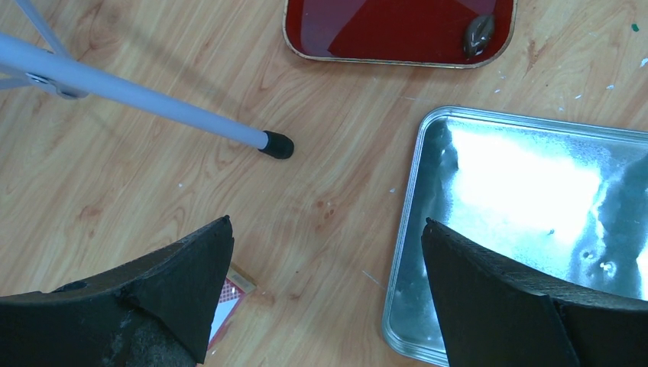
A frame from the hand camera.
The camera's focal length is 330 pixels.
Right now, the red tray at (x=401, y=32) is 18.5 cm from the gripper tips.
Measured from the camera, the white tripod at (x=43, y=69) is 15.2 cm away.
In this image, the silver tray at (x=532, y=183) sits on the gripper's right.
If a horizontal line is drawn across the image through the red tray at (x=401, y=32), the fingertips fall below it.
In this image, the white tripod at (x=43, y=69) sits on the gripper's left.
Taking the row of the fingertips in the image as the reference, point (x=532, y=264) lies below it.
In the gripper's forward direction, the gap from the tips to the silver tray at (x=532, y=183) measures 7.1 cm.
